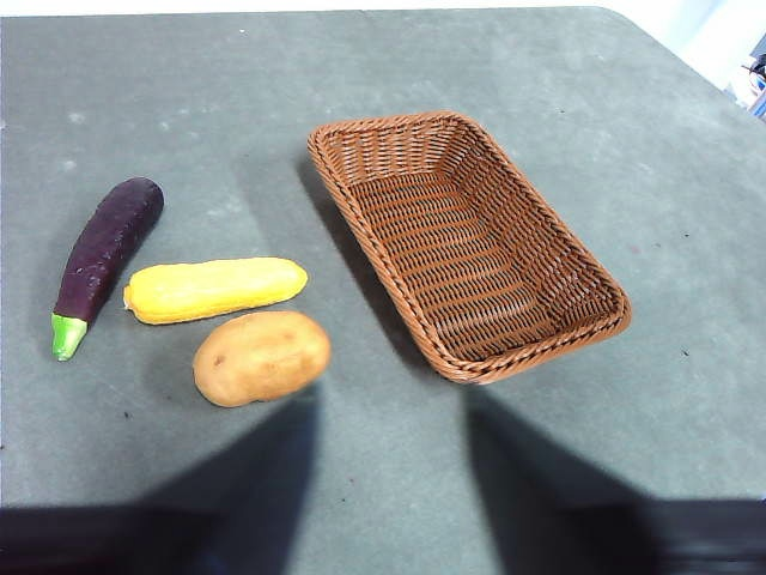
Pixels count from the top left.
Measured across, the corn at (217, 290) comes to 42 mm.
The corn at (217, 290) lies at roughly 404 mm from the camera.
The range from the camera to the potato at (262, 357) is 356 mm.
